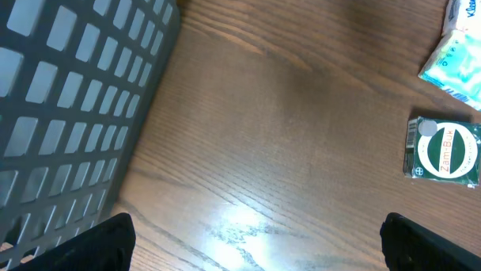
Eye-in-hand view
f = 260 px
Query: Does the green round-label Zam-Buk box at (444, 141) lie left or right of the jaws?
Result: Right
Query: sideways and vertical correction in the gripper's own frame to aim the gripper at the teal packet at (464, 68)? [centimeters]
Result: 21.1 cm to the right and 2.2 cm up
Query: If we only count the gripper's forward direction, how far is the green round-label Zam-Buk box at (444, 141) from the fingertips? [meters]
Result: 0.159 m
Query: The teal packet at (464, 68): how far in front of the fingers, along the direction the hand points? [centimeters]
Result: 19.0 cm
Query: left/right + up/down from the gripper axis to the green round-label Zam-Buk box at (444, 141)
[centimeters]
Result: 19.2 cm to the right and 4.4 cm down
